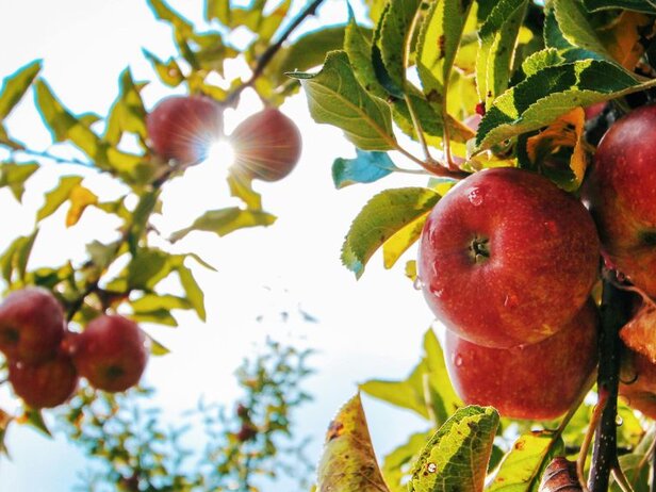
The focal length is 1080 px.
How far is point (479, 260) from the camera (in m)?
0.492
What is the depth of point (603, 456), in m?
0.458
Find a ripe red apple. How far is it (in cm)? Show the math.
Location: (507, 258)
Opposite edges: (426, 300), (588, 215)
Span in pixels = √((588 - 426)² + (300 - 215)²) = 183 px
Physical span ≈ 8.2 cm
Depth = focal length × physical span / span in pixels = 1080 × 8.2 / 183 = 48.4 cm
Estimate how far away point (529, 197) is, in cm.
48.0
